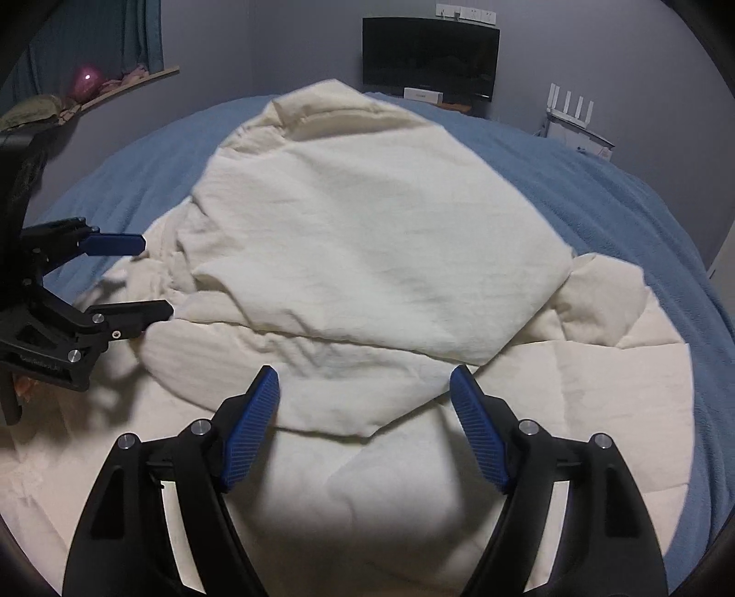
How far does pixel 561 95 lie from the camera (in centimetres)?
89.4

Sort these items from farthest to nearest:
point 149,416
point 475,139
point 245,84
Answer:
point 245,84 > point 475,139 > point 149,416

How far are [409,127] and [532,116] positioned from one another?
4.879 ft

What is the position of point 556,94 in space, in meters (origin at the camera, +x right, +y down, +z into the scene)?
(0.982, -1.054, 0.907)

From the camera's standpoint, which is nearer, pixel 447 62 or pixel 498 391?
pixel 498 391

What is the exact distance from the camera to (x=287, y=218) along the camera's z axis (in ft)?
0.488

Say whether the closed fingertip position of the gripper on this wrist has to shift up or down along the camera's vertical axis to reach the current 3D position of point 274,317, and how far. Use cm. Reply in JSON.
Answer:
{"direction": "up", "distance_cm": 2.9}

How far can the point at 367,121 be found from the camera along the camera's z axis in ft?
0.579

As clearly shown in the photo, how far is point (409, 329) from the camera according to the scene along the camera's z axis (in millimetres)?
119

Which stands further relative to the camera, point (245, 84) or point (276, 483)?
point (245, 84)

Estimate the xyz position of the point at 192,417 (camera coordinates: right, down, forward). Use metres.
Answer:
(-0.087, 0.059, 0.115)

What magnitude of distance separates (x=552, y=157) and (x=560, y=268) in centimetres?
49.7

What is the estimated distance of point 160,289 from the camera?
0.486 feet

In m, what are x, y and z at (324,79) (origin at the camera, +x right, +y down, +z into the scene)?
(-0.260, -1.417, 1.400)

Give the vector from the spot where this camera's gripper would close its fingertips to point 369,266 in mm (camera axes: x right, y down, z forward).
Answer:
(1, -52, 6)

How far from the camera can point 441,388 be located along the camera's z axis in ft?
0.376

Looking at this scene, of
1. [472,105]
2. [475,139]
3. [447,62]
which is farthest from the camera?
[472,105]

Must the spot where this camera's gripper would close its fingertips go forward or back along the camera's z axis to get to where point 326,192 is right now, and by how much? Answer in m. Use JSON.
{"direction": "forward", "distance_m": 0.028}

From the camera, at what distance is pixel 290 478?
0.099m

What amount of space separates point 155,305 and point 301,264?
81 mm

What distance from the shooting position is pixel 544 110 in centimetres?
100.7

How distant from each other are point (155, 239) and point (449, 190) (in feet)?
0.732

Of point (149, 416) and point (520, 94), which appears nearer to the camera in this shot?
point (149, 416)

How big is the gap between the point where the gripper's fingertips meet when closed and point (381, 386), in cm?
1.8

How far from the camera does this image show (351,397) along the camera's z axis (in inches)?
4.39

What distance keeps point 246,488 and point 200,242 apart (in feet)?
0.431

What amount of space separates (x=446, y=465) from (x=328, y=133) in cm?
21.8
